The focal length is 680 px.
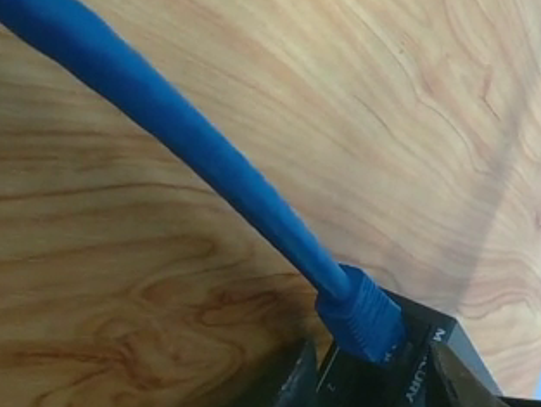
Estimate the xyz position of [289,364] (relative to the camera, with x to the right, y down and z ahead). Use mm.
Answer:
(4, 30, 126)

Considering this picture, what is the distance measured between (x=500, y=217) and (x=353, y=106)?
5.09 inches

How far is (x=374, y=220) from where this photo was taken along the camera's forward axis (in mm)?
157

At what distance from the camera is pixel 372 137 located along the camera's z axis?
0.14m

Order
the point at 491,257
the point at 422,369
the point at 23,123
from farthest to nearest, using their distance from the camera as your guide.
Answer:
1. the point at 491,257
2. the point at 422,369
3. the point at 23,123

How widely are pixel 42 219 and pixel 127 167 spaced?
14mm

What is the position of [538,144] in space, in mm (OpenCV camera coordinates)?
(104, -23, 253)

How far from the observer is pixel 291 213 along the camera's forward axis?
104 millimetres

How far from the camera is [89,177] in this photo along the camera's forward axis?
89mm

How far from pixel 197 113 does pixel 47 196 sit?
0.068ft

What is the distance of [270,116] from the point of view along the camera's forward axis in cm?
11.4

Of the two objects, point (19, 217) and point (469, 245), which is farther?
point (469, 245)

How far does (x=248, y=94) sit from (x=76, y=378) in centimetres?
4.9

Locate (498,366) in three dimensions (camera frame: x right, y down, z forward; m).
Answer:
(0.113, 0.081, 0.319)

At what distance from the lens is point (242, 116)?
0.358 ft

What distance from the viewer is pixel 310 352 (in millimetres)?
138

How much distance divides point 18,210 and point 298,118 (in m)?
0.05

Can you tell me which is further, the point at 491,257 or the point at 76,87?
the point at 491,257

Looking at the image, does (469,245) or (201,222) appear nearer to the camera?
(201,222)

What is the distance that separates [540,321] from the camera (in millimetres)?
369

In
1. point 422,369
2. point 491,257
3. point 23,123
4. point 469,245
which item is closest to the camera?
point 23,123

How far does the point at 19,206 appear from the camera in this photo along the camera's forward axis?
82 millimetres

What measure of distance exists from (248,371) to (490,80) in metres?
0.11
